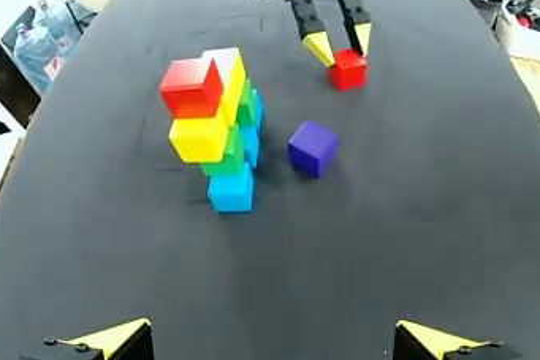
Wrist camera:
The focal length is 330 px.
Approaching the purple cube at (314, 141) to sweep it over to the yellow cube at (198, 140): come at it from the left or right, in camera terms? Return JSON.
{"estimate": "right"}

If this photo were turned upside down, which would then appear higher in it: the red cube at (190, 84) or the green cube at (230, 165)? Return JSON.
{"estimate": "the green cube"}

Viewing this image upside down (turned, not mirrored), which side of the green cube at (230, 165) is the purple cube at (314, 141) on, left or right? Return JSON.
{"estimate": "left"}

